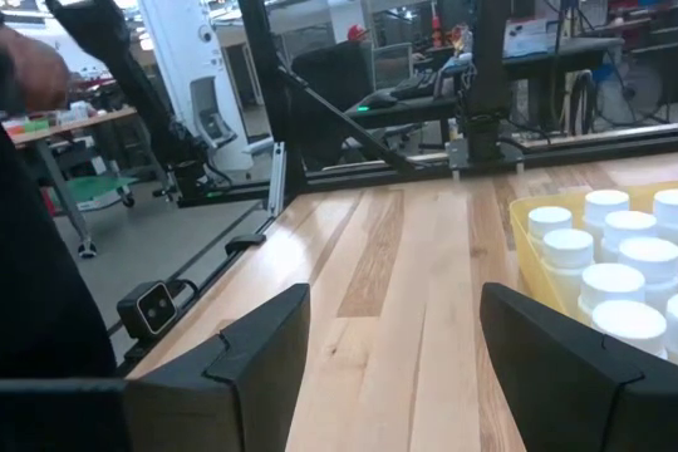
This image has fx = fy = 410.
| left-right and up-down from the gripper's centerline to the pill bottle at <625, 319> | Right by 13.8 cm / down by 7.1 cm |
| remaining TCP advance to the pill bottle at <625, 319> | 9.8 cm |
